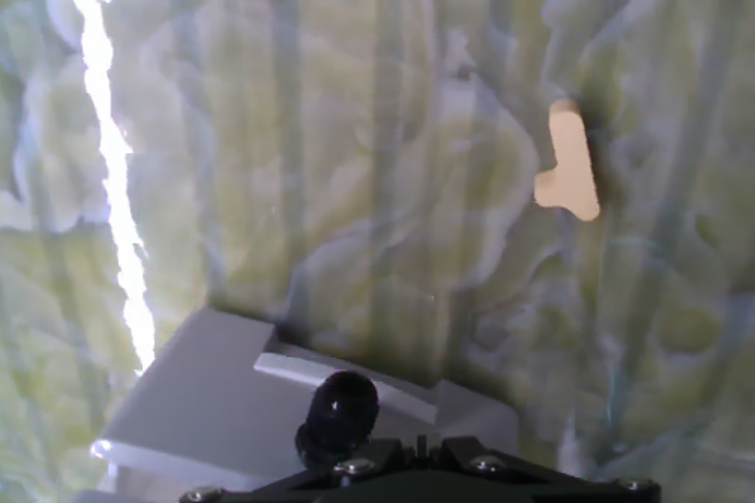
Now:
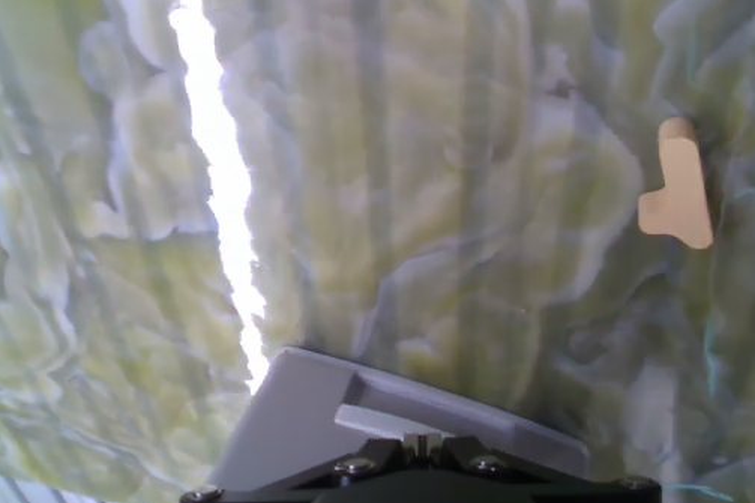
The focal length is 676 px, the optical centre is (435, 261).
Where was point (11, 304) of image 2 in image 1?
out of view
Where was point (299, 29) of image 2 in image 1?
[217, 9]
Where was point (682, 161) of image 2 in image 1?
[569, 136]
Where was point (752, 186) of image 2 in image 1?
[633, 166]
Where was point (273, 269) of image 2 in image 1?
[181, 259]
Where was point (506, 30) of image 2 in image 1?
[412, 14]
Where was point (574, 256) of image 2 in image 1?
[478, 238]
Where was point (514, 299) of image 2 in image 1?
[423, 285]
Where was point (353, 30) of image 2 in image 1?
[269, 11]
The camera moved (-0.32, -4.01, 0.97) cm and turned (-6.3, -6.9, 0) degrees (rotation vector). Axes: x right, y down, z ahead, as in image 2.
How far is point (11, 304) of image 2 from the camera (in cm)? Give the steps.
Match in image 1: out of view, so can't triangulate
Estimated depth ≈ 38.8 cm
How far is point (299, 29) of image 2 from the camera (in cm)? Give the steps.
Match in image 1: (217, 9)
Lens distortion: small
Corrected for the turn = (217, 9) rotated by (6.3, 6.9, 0) degrees = (296, -70)
Disparity in y = -70 - 29 = -99 px
Pixels from centre = -70 - 261 = -331 px
Depth = (focal length · move down - pixels from centre · move ahead) / disparity = (676 · (-4.01) - (-331) · 0.97) / (-99) = (-2710.76 - (-321.07)) / (-99) = -2389.69 / (-99) = 24.1 cm
